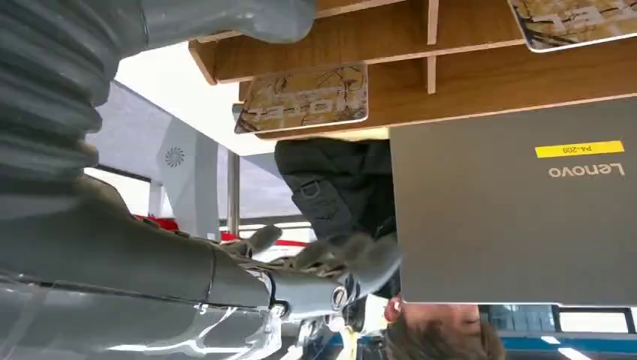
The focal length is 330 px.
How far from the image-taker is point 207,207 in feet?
4.409

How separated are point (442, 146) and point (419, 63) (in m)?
0.202

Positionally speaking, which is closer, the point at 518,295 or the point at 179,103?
the point at 518,295

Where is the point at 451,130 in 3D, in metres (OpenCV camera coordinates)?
(0.147, -0.058, 0.360)

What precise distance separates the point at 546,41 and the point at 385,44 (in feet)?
0.205

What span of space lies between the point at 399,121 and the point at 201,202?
4.117 feet

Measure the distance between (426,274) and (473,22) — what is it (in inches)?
9.20

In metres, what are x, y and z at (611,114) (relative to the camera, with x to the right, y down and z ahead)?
(0.302, -0.070, 0.333)

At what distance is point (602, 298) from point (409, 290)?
157 millimetres

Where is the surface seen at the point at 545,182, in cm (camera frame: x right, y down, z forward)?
(22.4, 0.1, 31.9)

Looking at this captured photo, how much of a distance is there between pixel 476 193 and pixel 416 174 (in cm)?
6.2

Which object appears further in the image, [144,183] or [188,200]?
[144,183]

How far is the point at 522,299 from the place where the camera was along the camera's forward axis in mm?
283

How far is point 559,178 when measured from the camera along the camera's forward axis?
318mm

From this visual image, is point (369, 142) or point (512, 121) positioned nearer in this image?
point (512, 121)

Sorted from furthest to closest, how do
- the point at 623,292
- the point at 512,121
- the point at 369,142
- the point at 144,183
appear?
the point at 144,183 → the point at 369,142 → the point at 512,121 → the point at 623,292

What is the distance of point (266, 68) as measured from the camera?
6.02 inches

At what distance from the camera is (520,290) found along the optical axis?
0.286 metres

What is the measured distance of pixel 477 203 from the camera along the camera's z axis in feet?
1.062

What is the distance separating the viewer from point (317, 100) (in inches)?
5.39

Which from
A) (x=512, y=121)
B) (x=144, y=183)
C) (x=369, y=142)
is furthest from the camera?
(x=144, y=183)

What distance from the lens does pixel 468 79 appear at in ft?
0.532

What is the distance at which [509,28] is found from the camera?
0.130m
